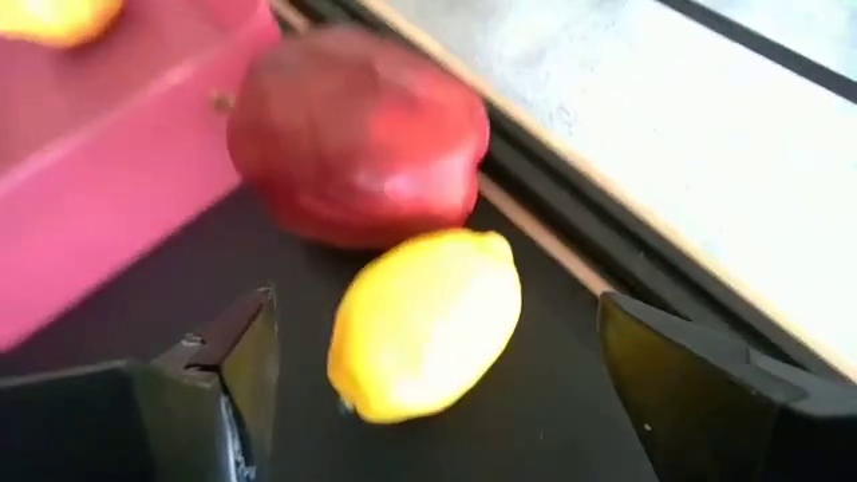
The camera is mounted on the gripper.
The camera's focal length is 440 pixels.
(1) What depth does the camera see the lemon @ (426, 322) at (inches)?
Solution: Looks like 4.9 in.
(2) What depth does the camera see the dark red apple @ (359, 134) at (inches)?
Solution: Looks like 5.3 in.
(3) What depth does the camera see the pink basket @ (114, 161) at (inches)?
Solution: Looks like 6.3 in.
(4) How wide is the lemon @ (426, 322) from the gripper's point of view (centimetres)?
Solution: Approximately 6.1 cm.
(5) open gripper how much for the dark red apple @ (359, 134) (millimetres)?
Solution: 86 mm, roughly.
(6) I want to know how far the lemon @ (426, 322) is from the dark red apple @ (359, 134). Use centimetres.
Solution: Looks like 6.0 cm.
